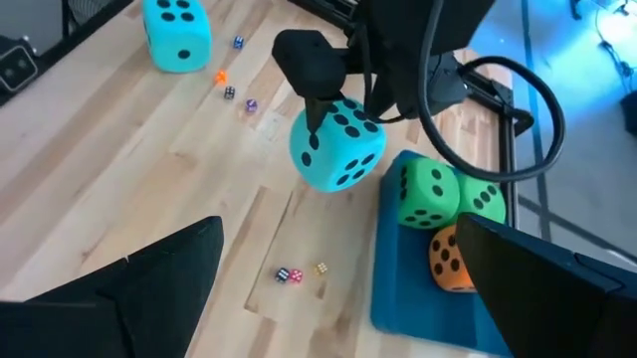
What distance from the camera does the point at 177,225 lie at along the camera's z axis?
390 millimetres

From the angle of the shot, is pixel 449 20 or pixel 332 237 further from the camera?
pixel 332 237

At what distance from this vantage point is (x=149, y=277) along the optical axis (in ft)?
0.22

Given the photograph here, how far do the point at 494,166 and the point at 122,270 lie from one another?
0.69 m

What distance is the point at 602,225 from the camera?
201.4cm

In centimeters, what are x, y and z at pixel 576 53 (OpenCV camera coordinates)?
(250.6, -119.6, 309.1)

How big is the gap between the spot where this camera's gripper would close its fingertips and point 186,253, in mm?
52

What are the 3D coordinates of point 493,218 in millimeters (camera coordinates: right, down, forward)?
(249, 59, 456)

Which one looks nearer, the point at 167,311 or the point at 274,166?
the point at 167,311

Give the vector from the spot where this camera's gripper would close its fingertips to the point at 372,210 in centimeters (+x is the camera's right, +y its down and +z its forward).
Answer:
(7.4, 3.2, 38.6)

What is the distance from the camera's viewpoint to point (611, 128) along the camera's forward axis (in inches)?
103.78

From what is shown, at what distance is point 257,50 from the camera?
1.862 feet

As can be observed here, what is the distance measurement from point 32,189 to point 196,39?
26.9cm

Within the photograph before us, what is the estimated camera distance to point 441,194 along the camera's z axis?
444 mm

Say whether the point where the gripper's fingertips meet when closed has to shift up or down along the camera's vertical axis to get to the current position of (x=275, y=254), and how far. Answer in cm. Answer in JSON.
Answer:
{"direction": "down", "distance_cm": 8.0}

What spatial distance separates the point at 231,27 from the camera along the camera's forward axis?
57.2cm

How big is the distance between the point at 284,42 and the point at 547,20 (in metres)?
4.08

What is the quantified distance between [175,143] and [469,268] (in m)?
0.42

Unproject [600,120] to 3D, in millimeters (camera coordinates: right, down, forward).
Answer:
(2334, -463, 2636)

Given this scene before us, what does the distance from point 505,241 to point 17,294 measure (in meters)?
0.42

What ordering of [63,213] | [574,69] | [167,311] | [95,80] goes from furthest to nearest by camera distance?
[574,69] → [95,80] → [63,213] → [167,311]

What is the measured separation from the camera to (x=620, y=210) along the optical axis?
2.15 meters

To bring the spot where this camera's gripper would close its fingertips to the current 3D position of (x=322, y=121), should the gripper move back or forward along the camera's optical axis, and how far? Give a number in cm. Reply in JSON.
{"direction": "forward", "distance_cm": 22.3}

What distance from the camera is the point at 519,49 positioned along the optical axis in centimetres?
272.4

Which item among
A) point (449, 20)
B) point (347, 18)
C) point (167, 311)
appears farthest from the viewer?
point (347, 18)

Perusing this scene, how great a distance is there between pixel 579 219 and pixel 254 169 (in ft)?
7.51

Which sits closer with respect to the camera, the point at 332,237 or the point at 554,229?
the point at 332,237
